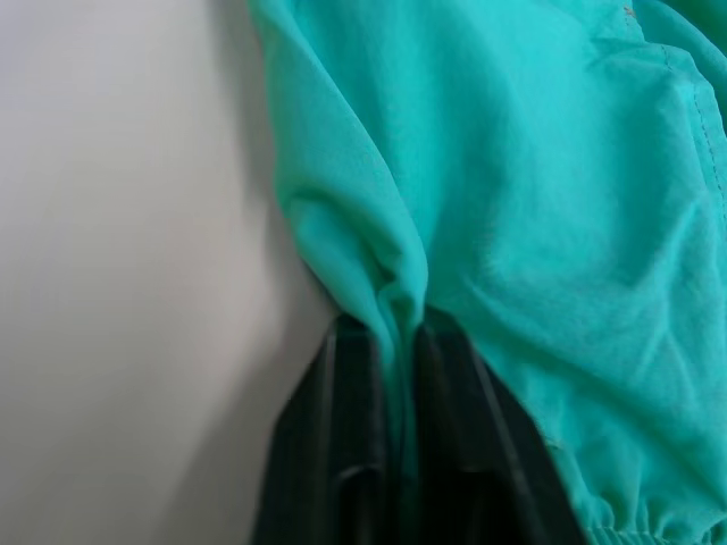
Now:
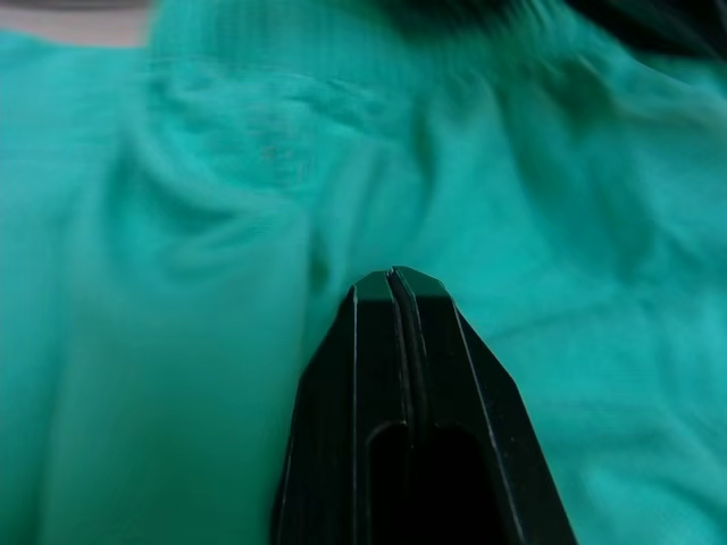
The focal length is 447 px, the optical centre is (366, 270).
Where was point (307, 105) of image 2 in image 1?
out of view
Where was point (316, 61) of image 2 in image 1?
out of view
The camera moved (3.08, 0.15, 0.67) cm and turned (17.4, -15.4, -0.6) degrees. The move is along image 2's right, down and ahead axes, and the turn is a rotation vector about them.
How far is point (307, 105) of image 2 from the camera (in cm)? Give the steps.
Match in image 1: out of view, so can't triangulate
Depth ~ 10.9 cm
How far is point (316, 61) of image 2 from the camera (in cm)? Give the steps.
Match in image 1: out of view, so can't triangulate
Depth ~ 11.5 cm
